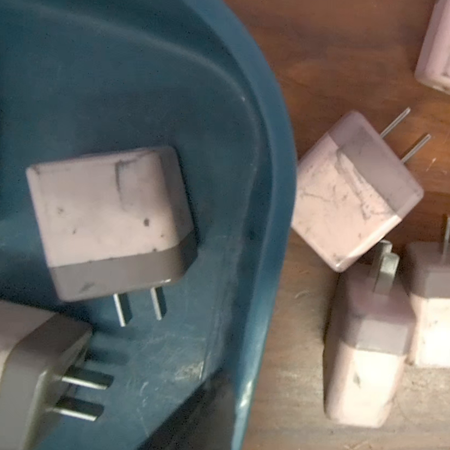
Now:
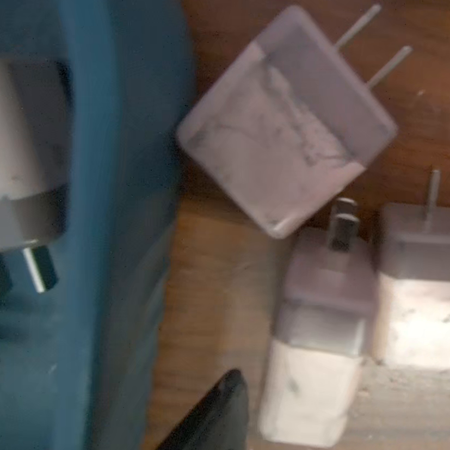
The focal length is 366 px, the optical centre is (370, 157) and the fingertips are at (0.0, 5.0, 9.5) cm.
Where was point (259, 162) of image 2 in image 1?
[330, 218]
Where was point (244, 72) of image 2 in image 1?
[323, 158]
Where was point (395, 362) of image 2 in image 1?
[423, 362]
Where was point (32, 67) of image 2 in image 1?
[167, 155]
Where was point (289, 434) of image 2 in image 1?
[352, 418]
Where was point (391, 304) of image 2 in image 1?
[420, 317]
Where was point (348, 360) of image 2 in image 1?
[397, 358]
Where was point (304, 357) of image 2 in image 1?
[366, 357]
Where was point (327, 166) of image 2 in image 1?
[377, 219]
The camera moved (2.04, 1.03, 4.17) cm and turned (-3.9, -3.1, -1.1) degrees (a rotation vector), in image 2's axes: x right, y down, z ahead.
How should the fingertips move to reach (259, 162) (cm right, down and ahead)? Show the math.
In image 1: (330, 218)
Lens distortion: small
Corrected for the turn = (330, 218) rotated by (3.9, 3.1, 1.1) degrees = (349, 192)
Disparity in x = 349 - 259 = 90 px
Pixels from centre = 349 - 370 = -21 px
Depth = (focal length × move right - pixels from centre × move ahead) / disparity = (366 × 2.04 - (-21) × 4.17) / 90 = (746.64 - (-87.57)) / 90 = 834.21 / 90 = 9.3 cm
Right of the camera = (x - centre x) × depth / focal length = (259 - 370) × 9.3 / 366 = -2.8 cm
Down from the camera = (y - centre y) × depth / focal length = (162 - 157) × 9.3 / 366 = 0.1 cm
From the fingertips = (right, down, depth) - fingertips = (-2.8, 0.1, 9.3) - (0.0, 5.0, 9.5) = (-2.8, -4.9, -0.2) cm
Between the fingers? no
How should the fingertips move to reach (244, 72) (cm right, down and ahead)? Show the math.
In image 1: (323, 158)
Lens distortion: small
Corrected for the turn = (323, 158) rotated by (3.9, 3.1, 1.1) degrees = (343, 132)
Disparity in x = 343 - 244 = 99 px
Pixels from centre = 343 - 370 = -27 px
Depth = (focal length × move right - pixels from centre × move ahead) / disparity = (366 × 2.04 - (-27) × 4.17) / 99 = (746.64 - (-112.59)) / 99 = 859.23 / 99 = 8.7 cm
Right of the camera = (x - centre x) × depth / focal length = (244 - 370) × 8.7 / 366 = -3.0 cm
Down from the camera = (y - centre y) × depth / focal length = (72 - 157) × 8.7 / 366 = -2.0 cm
From the fingertips = (right, down, depth) - fingertips = (-3.0, -2.0, 8.7) - (0.0, 5.0, 9.5) = (-3.0, -7.0, -0.8) cm
Between the fingers? no
